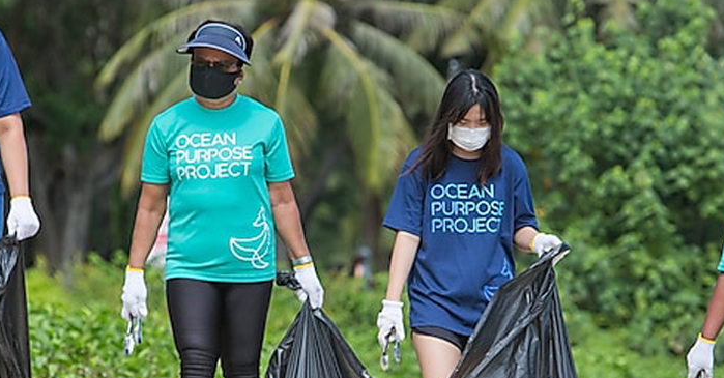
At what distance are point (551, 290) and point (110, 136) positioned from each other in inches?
1409

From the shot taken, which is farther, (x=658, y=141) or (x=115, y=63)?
(x=115, y=63)

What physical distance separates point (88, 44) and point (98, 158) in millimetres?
2137

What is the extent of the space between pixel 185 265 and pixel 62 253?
160 ft

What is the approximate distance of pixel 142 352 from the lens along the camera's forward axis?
20.1 metres

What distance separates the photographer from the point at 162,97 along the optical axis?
4554 centimetres

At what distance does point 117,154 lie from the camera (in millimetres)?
61468

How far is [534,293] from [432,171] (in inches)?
26.3

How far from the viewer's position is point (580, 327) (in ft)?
115

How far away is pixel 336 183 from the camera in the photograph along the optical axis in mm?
73591

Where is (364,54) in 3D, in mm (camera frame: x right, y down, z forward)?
(30, -1913, 49416)

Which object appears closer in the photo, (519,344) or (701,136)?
(519,344)

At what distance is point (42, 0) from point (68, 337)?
40138 millimetres

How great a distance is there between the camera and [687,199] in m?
37.6

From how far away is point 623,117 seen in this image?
36945mm

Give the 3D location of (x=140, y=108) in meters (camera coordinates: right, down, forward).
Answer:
(-3.04, -1.11, 47.73)

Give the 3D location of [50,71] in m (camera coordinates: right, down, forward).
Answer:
(-5.49, -2.06, 61.35)

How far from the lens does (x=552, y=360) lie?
11.8 m

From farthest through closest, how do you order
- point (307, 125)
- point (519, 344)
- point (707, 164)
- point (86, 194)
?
point (86, 194), point (307, 125), point (707, 164), point (519, 344)

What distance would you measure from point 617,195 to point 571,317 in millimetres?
2158

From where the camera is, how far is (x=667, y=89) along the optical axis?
37379 mm

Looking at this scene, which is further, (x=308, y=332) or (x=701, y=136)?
(x=701, y=136)

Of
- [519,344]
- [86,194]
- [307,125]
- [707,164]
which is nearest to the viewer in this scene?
[519,344]
